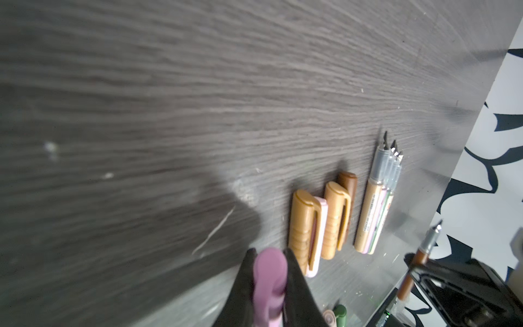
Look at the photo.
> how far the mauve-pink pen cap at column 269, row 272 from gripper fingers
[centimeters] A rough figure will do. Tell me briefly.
About 3 cm from the mauve-pink pen cap.
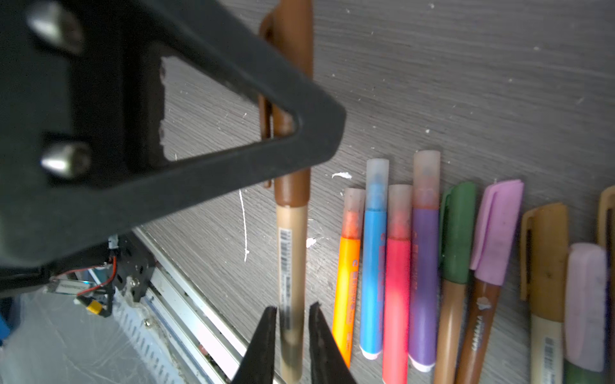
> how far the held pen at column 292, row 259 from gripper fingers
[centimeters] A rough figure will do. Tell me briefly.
About 3 cm from the held pen at column 292, row 259.
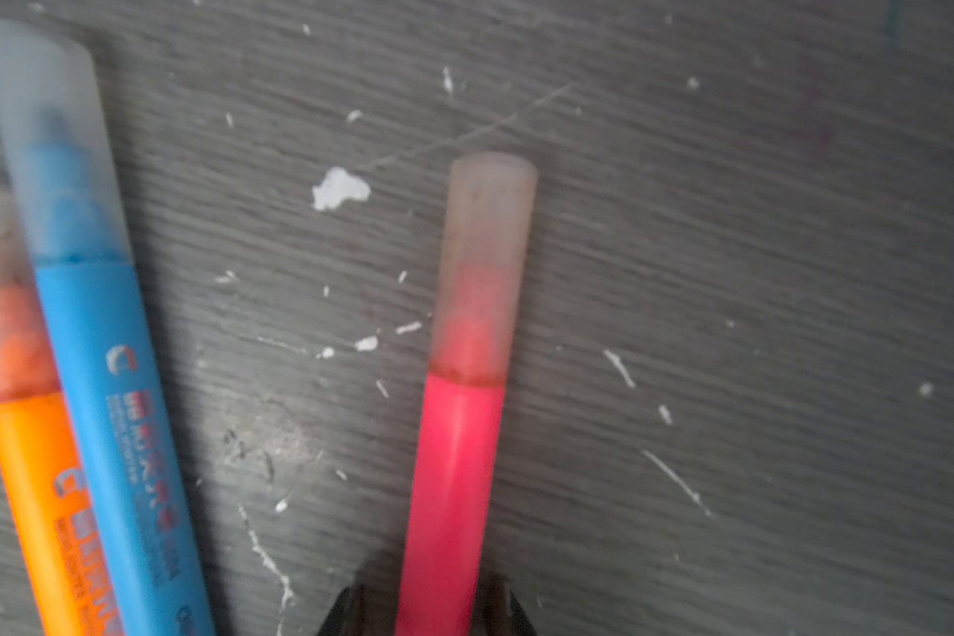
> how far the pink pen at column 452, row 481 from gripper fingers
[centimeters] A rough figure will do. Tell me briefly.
About 3 cm from the pink pen at column 452, row 481.
